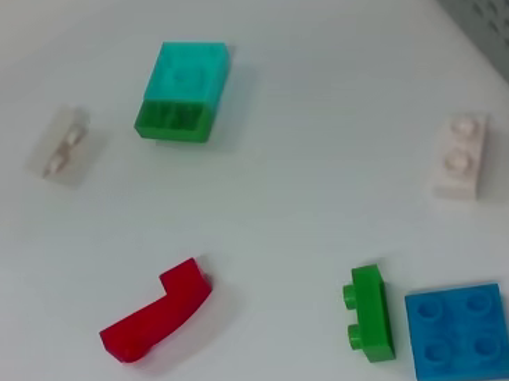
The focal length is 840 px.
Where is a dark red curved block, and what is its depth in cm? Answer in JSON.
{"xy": [157, 310], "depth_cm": 33.2}
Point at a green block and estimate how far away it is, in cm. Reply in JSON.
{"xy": [372, 310], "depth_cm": 30.0}
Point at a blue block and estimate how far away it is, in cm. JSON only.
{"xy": [459, 334], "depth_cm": 29.0}
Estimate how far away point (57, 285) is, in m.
0.372
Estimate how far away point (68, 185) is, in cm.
39.6
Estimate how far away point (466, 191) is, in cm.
31.8
